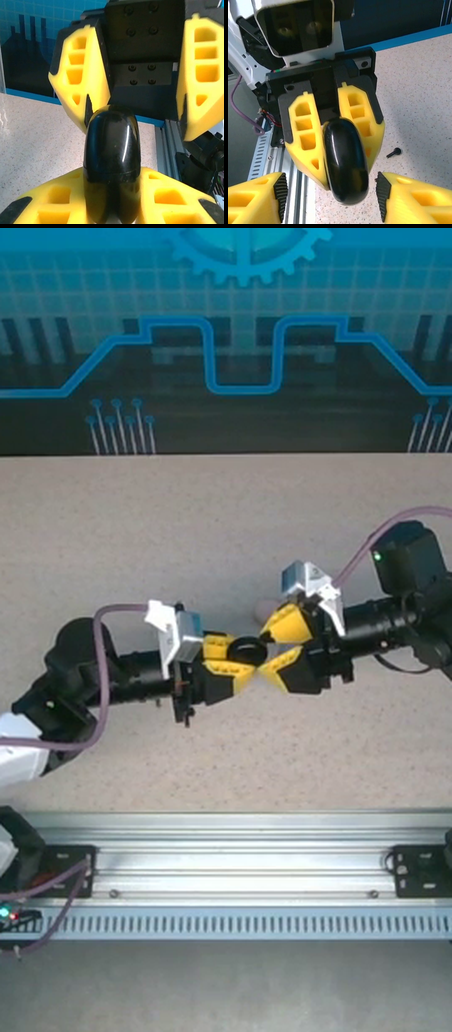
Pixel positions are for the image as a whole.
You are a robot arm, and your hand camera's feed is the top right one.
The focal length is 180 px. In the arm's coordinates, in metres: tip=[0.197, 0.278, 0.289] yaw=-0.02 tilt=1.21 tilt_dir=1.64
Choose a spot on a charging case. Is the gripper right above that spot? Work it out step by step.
Charging case: at (346, 167)
Going straight down, the gripper lands at: (331, 181)
Error right in the image ≈ 0.009 m
Error up in the image ≈ 0.003 m
Image right, in the arm's axes = (cos(yaw), sin(yaw)) = (cos(-0.02), sin(-0.02)) = (1.000, -0.020)
Image up, in the arm's axes = (-sin(yaw), cos(yaw)) = (0.020, 1.000)
Move = error right * image right + error up * image up = 0.009 * (1.000, -0.020) + 0.003 * (0.020, 1.000) = (0.009, 0.003) m
Goal = tip + move = (0.197, 0.278) + (0.009, 0.003) = (0.206, 0.281) m
Length of the move = sqrt(0.009^2 + 0.003^2) = 0.009 m
Lined up (within 0.02 m)? 0.009 < 0.02, so yes
